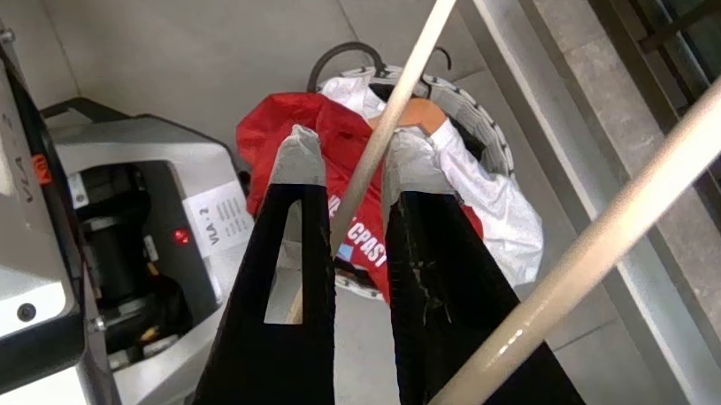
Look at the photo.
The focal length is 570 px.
Please tell me the depth of the spot at pixel (137, 376) as seen from the camera. In centimetres, please. A rough figure will do.
Its depth is about 85 centimetres.
Tell me the distance from the viewpoint to the spot at pixel (434, 122). In centimetres, please. A rough figure will do.
Roughly 90 centimetres from the viewpoint.
Which is at a greater distance from the camera, the spot at pixel (588, 171) or the spot at pixel (65, 120)?
The spot at pixel (588, 171), it's more distant.
Find the real distance, not the image one, between the spot at pixel (45, 55) and the spot at pixel (471, 3). In centimetres, please. A rough figure will do.
Close to 92 centimetres.
Are the camera and the spot at pixel (45, 55) separated by more than 220 centimetres? True or false?
false
From the camera, how far is the spot at pixel (451, 50)? In centimetres, please. A rough figure will do.
It's 126 centimetres away.
